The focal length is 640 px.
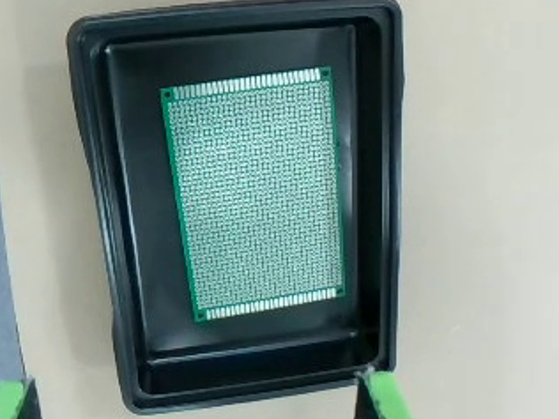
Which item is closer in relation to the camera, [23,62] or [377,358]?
[23,62]

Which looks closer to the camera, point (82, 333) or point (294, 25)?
point (294, 25)

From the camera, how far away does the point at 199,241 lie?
0.993 ft

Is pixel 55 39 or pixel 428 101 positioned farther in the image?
pixel 428 101

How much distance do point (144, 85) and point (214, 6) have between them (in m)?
0.054

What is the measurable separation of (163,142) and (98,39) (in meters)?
0.062

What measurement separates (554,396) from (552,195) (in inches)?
5.94

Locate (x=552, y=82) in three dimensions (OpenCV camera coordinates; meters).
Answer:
(0.151, -0.068, 0.323)

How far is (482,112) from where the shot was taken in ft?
1.045

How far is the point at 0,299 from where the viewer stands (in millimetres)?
1193

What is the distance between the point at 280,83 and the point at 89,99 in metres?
0.088

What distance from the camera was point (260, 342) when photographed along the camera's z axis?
1.071 feet

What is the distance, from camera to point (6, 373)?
1.253 m

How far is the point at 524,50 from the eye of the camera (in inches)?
12.32

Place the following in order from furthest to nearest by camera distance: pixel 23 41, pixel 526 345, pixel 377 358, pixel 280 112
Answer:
pixel 526 345 → pixel 377 358 → pixel 280 112 → pixel 23 41

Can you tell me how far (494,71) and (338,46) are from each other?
89 millimetres

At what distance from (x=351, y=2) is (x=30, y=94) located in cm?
14.5

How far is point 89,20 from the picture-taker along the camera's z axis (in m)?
0.232

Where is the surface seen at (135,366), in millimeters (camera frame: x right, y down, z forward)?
(-68, 76, 292)

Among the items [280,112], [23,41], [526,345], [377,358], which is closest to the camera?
[23,41]

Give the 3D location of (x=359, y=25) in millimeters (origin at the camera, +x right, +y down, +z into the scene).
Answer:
(36, -80, 270)

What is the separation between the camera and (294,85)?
11.32 inches

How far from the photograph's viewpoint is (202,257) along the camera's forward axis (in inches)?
12.04
